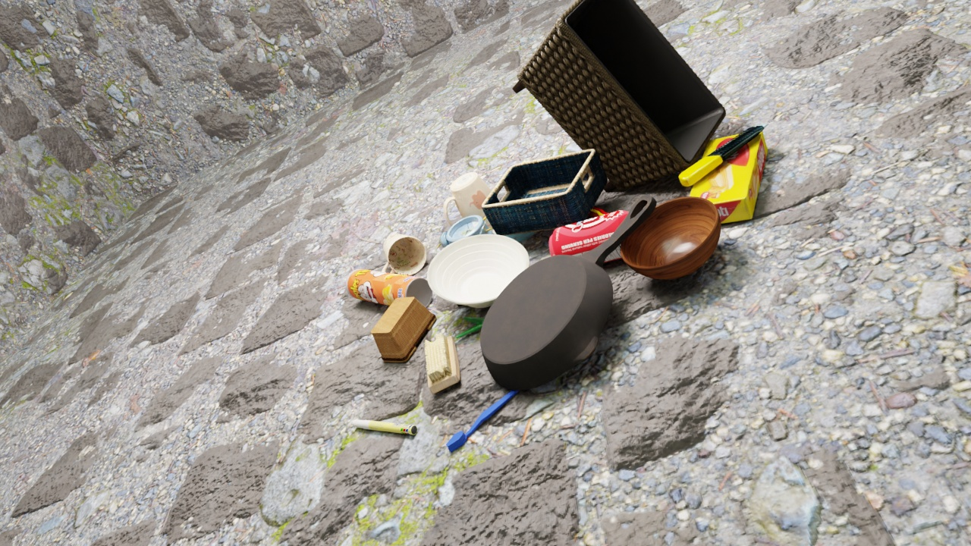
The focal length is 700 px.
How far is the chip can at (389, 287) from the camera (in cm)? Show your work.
Edges: (346, 283), (432, 295)
Physical span across the line of sight ≈ 16.9 cm
Span in pixels = √((432 - 346)² + (295 - 283)²) = 87 px
Depth = focal length × physical span / span in pixels = 700 × 16.9 / 87 = 136.0 cm
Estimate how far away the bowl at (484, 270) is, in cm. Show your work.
Edges: (428, 267), (528, 267)
Physical span across the line of sight ≈ 17.2 cm
Span in pixels = 528 - 428 = 100 px
Depth = focal length × physical span / span in pixels = 700 × 17.2 / 100 = 120.4 cm
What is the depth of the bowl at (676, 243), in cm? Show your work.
Edges: (621, 243), (718, 243)
Physical span across the line of sight ≈ 14.0 cm
Span in pixels = 718 - 621 = 97 px
Depth = focal length × physical span / span in pixels = 700 × 14.0 / 97 = 101.0 cm
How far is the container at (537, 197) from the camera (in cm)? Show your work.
Edges: (482, 207), (606, 182)
Physical span across the line of sight ≈ 22.7 cm
Span in pixels = √((606 - 482)² + (207 - 182)²) = 126 px
Depth = focal length × physical span / span in pixels = 700 × 22.7 / 126 = 126.1 cm
